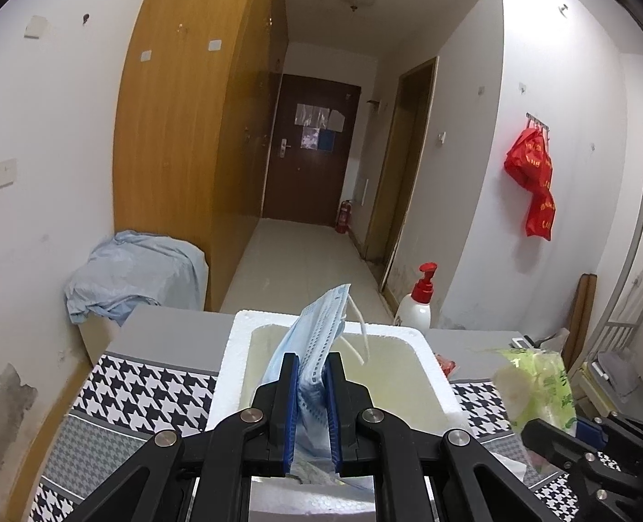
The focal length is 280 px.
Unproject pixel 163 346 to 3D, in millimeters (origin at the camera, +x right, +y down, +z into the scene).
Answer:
(-253, 131, 380)

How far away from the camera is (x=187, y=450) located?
2.32 inches

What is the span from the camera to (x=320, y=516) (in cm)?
9.5

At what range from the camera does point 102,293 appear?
83.9cm

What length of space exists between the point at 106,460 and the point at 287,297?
186.3cm

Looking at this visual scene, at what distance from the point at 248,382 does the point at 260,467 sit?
14.4 centimetres

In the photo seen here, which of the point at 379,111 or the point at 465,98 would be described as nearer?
the point at 465,98

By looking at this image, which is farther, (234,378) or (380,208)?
(380,208)

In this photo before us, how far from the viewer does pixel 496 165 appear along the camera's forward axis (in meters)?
1.160

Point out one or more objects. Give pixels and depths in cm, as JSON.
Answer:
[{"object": "blue cloth", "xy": [135, 273], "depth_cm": 98.1}, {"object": "white foam box", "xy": [226, 382], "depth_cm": 16.4}, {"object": "pack", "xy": [536, 386], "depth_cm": 11.2}, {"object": "light blue face mask", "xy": [318, 331], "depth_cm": 13.0}]

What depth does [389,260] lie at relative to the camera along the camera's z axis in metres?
2.289

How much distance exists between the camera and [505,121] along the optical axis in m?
1.069

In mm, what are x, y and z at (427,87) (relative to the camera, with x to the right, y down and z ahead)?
(918, -1516, 1961)

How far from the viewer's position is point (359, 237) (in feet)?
10.622

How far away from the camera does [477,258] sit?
1.353 m

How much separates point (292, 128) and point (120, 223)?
2.763 m

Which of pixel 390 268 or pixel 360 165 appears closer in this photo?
pixel 390 268

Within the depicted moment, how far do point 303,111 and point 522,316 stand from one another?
3343 millimetres
